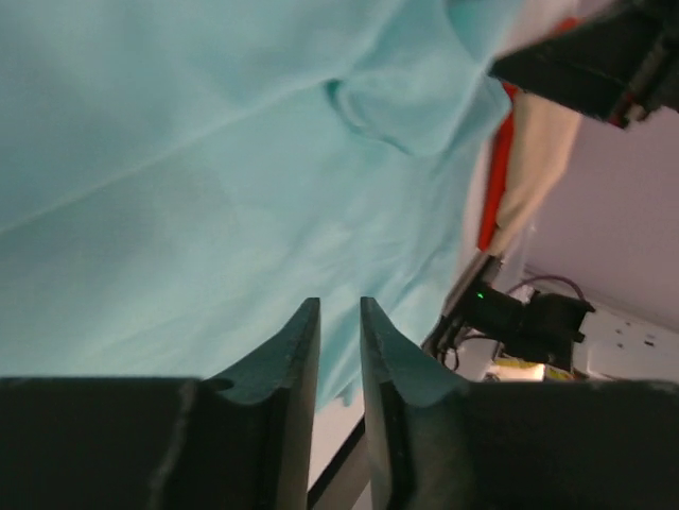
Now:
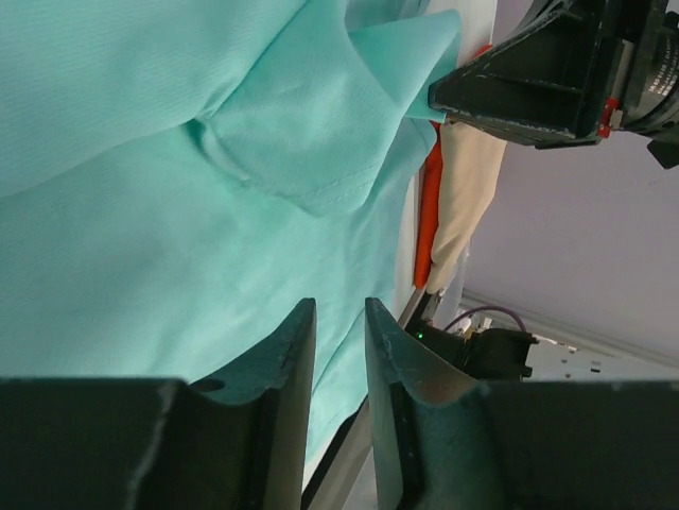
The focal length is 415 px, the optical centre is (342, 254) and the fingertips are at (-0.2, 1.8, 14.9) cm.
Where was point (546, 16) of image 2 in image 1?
[613, 8]
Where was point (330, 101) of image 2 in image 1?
[429, 66]
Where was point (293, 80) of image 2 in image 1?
[404, 51]
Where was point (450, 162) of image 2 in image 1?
[521, 129]
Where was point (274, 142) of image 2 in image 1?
[385, 97]
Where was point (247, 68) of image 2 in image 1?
[373, 43]
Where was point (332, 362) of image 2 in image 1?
[402, 297]
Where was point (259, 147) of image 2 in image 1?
[375, 101]
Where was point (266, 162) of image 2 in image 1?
[379, 112]
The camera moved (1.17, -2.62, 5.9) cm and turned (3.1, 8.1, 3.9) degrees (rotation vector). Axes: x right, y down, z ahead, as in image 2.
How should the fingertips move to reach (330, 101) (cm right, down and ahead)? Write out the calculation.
Same point in image 1: (429, 66)
Lens distortion: small
With the camera's turn undone = (429, 66) rotated by (-3.1, -8.1, -3.9) degrees = (356, 92)
Shift in x = 356 − 330 = 26 px
Pixels from centre = 356 − 342 = 14 px
Depth = (focal length × move right − pixels from centre × move ahead) ÷ shift = (415 × 1.17 − 14 × 5.9) ÷ 26 = (485.55 − 82.6) ÷ 26 = 402.95 ÷ 26 = 15.5 cm
Right of the camera = (x − centre x) × depth ÷ focal length = (330 − 342) × 15.5 ÷ 415 = -0.4 cm
Down from the camera = (y − centre y) × depth ÷ focal length = (101 − 254) × 15.5 ÷ 415 = -5.7 cm
From the fingertips = (right, down, depth) − fingertips = (-0.4, -5.7, 15.5) − (-0.2, 1.8, 14.9) = (-0.2, -7.5, 0.6) cm
Between the fingers? no
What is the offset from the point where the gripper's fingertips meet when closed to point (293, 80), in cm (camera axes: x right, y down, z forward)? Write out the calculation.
Same point in image 1: (404, 51)
Lens distortion: small
With the camera's turn undone = (404, 51) rotated by (-3.1, -8.1, -3.9) degrees = (331, 78)
Shift in x = 331 − 293 = 38 px
Pixels from centre = 331 − 342 = -11 px
Depth = (focal length × move right − pixels from centre × move ahead) ÷ shift = (415 × 1.17 − (-11) × 5.9) ÷ 38 = (485.55 − (-64.9)) ÷ 38 = 550.45 ÷ 38 = 14.5 cm
Right of the camera = (x − centre x) × depth ÷ focal length = (293 − 342) × 14.5 ÷ 415 = -1.7 cm
Down from the camera = (y − centre y) × depth ÷ focal length = (80 − 254) × 14.5 ÷ 415 = -6.1 cm
From the fingertips = (right, down, depth) − fingertips = (-1.7, -6.1, 14.5) − (-0.2, 1.8, 14.9) = (-1.5, -7.9, -0.4) cm
Between the fingers? no
